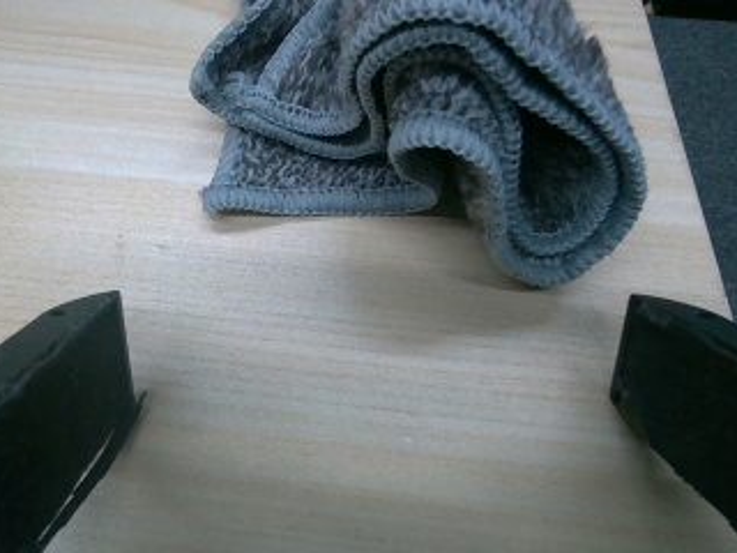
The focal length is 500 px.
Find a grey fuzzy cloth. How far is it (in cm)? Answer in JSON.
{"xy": [390, 100], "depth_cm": 8.8}
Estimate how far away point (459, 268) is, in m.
0.110
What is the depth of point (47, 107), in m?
0.133
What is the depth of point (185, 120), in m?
0.130
